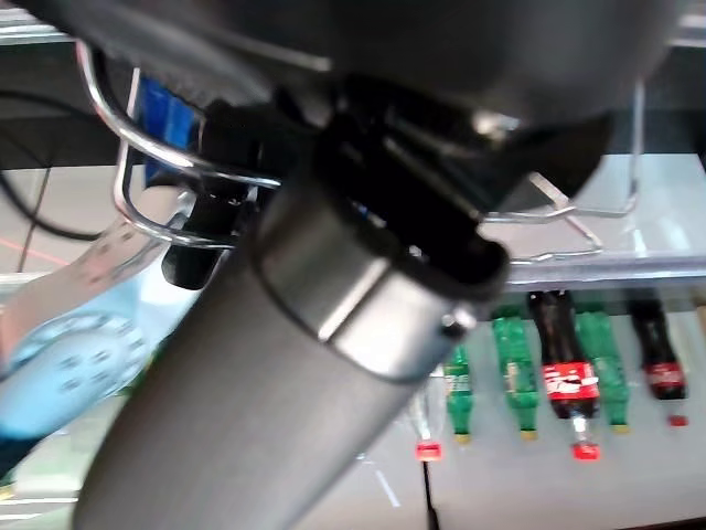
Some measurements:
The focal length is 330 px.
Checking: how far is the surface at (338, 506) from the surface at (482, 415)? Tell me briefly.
Roughly 11.9 in in a straight line.
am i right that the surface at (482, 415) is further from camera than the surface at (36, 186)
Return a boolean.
false
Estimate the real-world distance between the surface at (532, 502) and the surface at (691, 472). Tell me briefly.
~12.1 in
